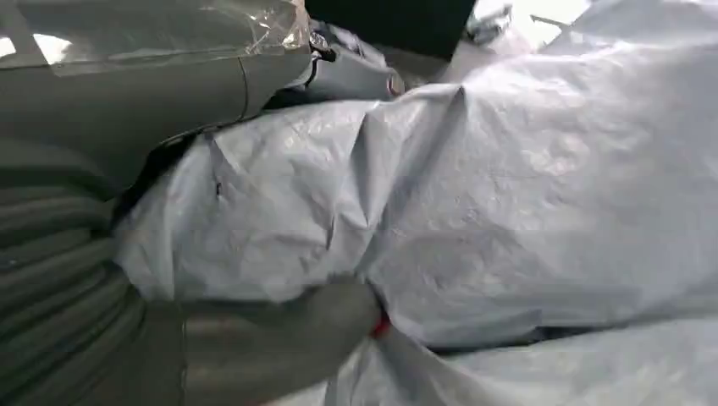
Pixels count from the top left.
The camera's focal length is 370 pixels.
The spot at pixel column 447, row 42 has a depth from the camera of 0.282 metres.
